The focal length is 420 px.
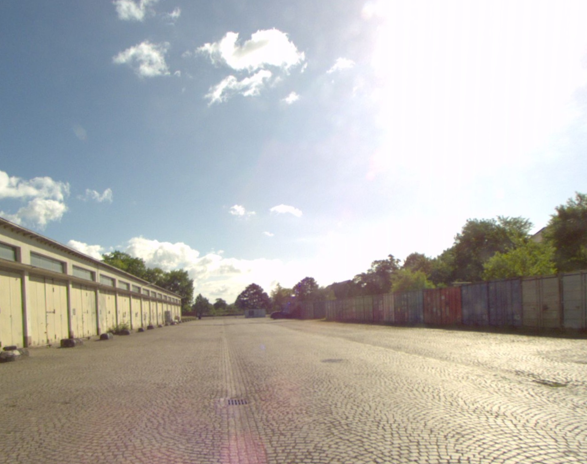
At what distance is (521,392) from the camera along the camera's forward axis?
25.2 feet

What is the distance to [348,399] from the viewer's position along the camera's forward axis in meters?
7.24

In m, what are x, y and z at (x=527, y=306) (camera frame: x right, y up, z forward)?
(11.37, -3.75, 20.58)

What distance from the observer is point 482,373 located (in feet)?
33.4

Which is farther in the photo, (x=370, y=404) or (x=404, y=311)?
(x=404, y=311)

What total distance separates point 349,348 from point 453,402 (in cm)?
1024

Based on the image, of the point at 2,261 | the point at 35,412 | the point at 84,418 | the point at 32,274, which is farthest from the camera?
the point at 32,274

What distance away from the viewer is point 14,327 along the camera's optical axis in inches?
718

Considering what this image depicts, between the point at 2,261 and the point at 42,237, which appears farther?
the point at 42,237

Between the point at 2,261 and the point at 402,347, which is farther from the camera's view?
the point at 2,261

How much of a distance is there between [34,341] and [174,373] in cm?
1294

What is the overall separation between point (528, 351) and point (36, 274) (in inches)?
864

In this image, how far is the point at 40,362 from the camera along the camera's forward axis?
13.9 m

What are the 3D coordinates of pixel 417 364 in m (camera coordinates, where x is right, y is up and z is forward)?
(3.54, -3.84, 11.73)

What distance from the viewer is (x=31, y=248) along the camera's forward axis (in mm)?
20726

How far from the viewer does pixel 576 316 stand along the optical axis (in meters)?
17.8

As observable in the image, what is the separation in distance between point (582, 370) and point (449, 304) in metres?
17.8

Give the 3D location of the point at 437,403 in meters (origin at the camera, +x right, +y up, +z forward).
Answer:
(2.41, -2.87, 6.68)

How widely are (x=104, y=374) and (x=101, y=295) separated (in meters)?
23.0

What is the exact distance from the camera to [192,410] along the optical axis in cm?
707

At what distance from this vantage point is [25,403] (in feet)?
24.7

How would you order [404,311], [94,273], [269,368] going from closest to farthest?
[269,368]
[94,273]
[404,311]

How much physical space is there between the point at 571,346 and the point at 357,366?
24.8 ft
